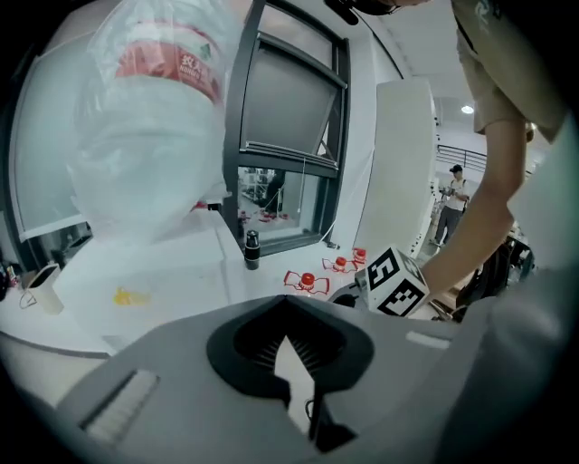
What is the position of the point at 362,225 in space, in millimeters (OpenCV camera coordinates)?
(621, -39, 1044)

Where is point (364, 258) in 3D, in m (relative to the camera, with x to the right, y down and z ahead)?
(0.579, 0.219, 0.937)

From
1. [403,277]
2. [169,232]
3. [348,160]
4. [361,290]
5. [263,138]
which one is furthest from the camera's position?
[348,160]

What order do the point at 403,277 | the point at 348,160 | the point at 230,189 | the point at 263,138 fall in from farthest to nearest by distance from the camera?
the point at 348,160, the point at 263,138, the point at 230,189, the point at 403,277

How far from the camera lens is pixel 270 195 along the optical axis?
0.983 metres

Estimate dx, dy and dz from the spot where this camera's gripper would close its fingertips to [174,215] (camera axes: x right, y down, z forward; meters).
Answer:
(-0.167, -0.074, 0.048)

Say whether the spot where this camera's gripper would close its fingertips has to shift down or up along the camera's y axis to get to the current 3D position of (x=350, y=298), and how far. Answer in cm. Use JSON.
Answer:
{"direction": "down", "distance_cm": 7.0}

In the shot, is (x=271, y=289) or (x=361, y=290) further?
(x=271, y=289)

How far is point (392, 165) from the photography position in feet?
2.524

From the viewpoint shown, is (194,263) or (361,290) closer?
(194,263)

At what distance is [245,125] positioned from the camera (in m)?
0.587

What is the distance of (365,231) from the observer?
103.0 cm

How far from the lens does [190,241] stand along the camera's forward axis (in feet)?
0.552

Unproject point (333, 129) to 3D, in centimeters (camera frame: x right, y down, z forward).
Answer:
(40.3, -88.5, 100.2)

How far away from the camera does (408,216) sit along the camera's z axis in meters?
0.740

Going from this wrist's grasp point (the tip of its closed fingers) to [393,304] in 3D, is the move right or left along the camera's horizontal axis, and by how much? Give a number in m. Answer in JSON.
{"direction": "right", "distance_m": 0.122}

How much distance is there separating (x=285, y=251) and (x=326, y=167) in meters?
0.774

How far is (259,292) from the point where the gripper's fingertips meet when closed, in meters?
0.667

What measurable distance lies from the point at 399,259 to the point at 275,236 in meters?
1.062

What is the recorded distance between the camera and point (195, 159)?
0.162m

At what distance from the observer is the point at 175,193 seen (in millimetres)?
151

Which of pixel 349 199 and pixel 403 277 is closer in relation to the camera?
pixel 403 277

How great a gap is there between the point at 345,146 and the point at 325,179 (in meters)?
0.352

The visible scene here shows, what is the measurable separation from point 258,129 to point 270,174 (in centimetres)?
30.6

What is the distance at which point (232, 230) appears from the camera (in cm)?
71.9

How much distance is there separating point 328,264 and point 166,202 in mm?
956

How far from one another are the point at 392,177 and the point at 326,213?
671mm
